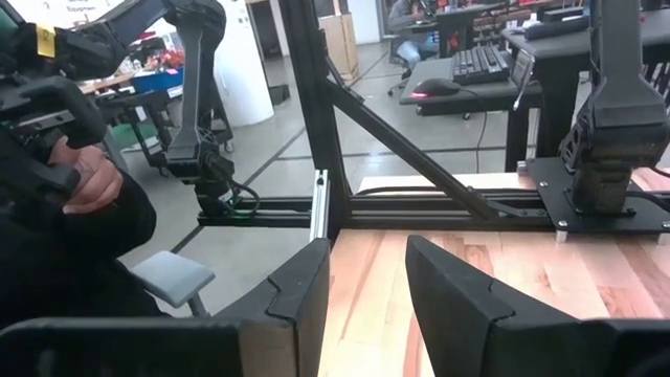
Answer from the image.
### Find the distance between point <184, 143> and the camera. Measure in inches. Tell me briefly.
21 inches or so.

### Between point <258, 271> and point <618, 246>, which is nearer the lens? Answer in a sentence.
It's point <618, 246>.

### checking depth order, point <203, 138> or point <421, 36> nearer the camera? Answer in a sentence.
That's point <203, 138>.

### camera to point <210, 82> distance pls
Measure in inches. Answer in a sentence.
I'd estimate 22 inches.

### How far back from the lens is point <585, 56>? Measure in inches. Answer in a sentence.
That's 30 inches.

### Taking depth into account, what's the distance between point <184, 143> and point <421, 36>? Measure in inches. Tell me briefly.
Roughly 136 inches in a straight line.

